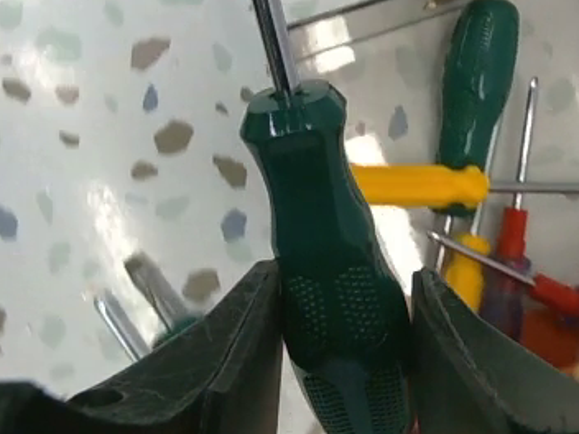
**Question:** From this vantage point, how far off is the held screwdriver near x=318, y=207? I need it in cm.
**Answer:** 12.1 cm.

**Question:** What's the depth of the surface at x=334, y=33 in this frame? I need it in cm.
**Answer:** 29.8 cm.

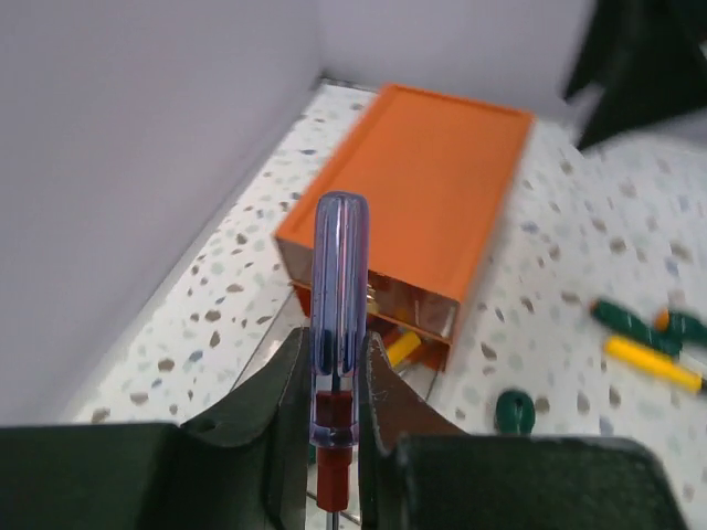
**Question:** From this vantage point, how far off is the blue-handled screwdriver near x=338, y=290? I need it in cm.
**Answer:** 13.5 cm.

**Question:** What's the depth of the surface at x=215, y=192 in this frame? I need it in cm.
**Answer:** 58.6 cm.

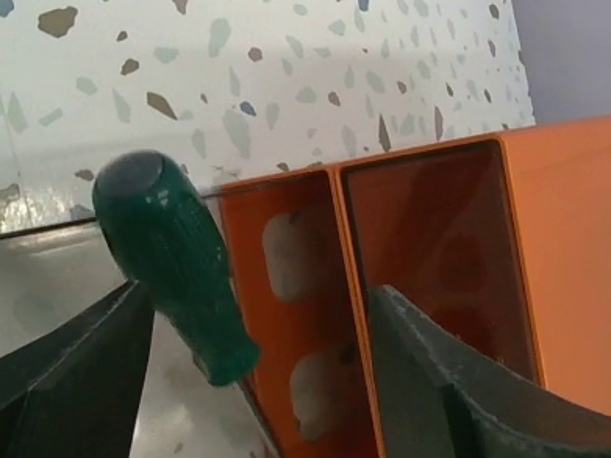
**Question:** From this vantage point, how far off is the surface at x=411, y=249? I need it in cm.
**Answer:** 22.9 cm.

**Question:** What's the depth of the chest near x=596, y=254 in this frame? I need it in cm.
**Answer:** 25.8 cm.

